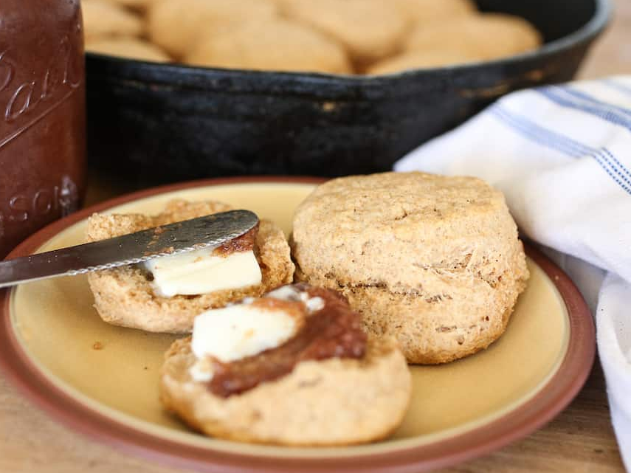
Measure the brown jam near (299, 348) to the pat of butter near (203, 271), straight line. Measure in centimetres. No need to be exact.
About 6 cm

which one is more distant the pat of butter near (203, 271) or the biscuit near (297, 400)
The pat of butter

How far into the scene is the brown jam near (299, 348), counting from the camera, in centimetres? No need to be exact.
About 31 cm

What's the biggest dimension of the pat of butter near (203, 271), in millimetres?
About 33 mm

